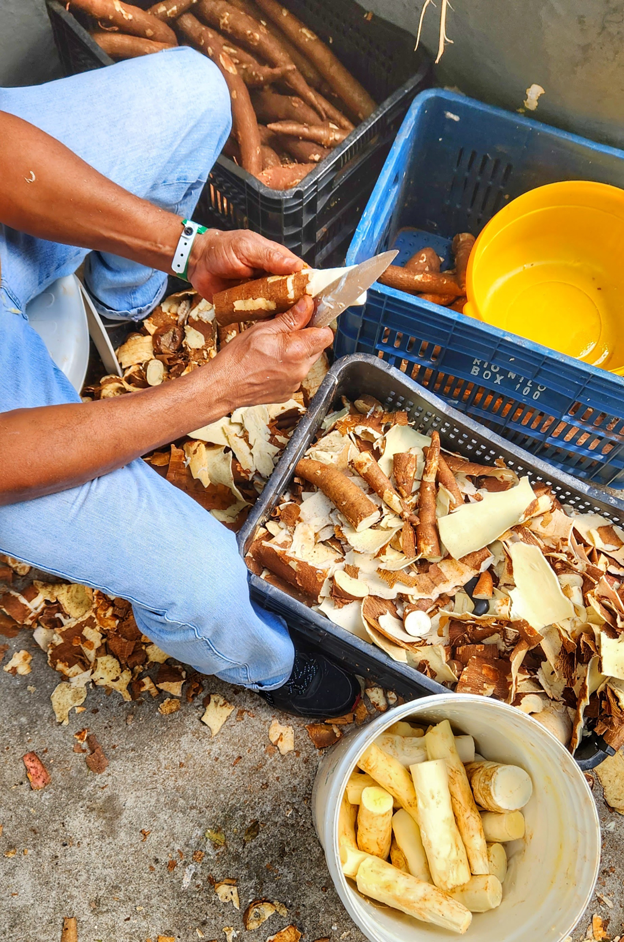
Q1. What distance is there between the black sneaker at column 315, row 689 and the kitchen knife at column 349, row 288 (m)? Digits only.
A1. 0.72

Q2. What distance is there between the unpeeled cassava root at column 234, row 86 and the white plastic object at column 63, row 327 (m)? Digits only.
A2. 0.62

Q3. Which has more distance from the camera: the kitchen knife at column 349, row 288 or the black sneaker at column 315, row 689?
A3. black sneaker

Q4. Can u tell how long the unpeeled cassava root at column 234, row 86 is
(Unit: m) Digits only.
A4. 0.34

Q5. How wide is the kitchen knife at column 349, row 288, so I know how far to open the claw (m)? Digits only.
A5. 0.04

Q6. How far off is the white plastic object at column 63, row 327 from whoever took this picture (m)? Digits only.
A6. 1.30

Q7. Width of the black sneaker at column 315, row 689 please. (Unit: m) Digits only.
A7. 0.11

